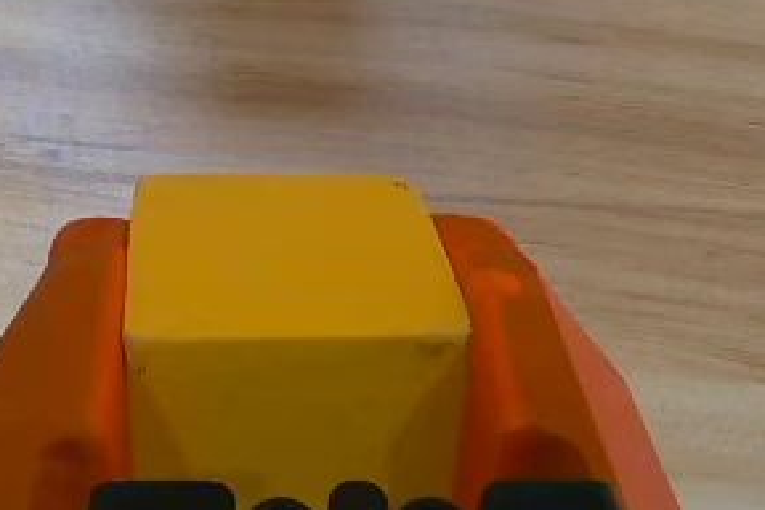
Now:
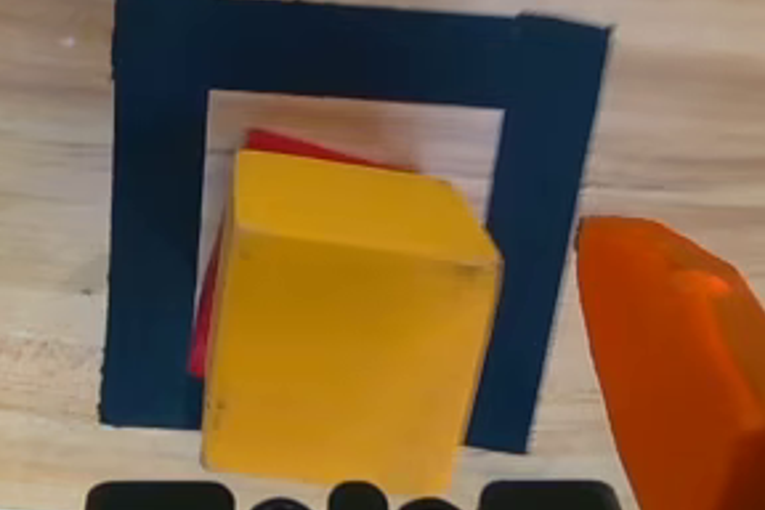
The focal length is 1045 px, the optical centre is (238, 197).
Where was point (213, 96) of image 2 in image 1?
out of view
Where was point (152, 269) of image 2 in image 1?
out of view
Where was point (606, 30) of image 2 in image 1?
out of view
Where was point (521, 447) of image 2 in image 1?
out of view
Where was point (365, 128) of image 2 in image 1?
out of view
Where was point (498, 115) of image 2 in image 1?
out of view
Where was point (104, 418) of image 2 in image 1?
out of view
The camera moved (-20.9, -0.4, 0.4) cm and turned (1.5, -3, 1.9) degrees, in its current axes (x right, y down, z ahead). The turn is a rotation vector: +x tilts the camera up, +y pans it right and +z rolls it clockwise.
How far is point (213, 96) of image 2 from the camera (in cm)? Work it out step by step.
Match in image 1: out of view, so can't triangulate
Depth by eye ≈ 22.1 cm
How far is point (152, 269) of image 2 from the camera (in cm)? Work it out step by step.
Match in image 1: out of view, so can't triangulate
Depth by eye ≈ 23.4 cm
